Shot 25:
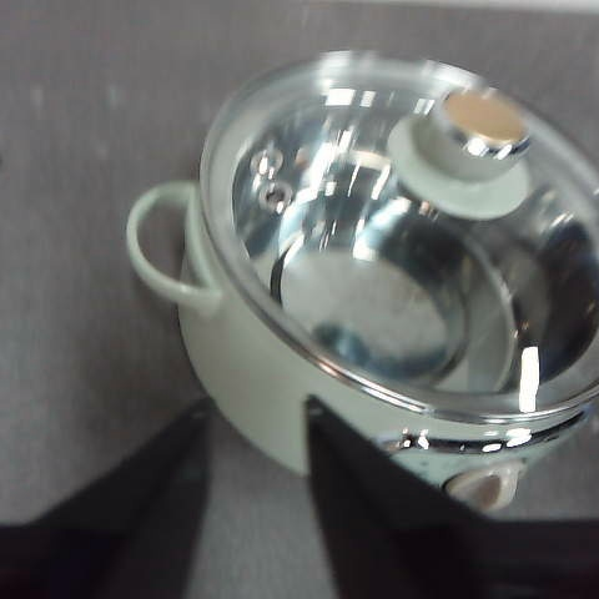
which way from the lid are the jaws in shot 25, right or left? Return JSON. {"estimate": "left"}
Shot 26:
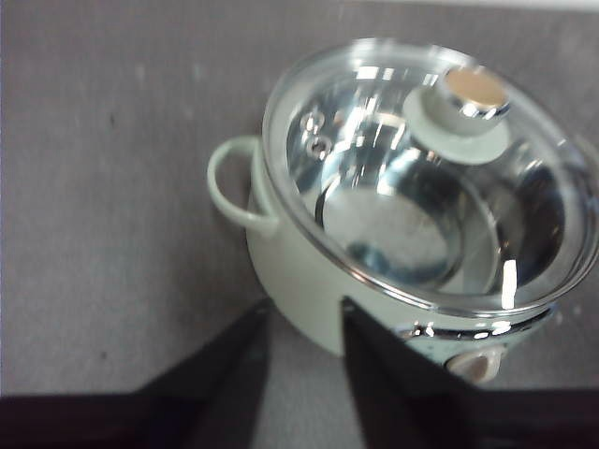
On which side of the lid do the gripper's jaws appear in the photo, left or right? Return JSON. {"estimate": "left"}
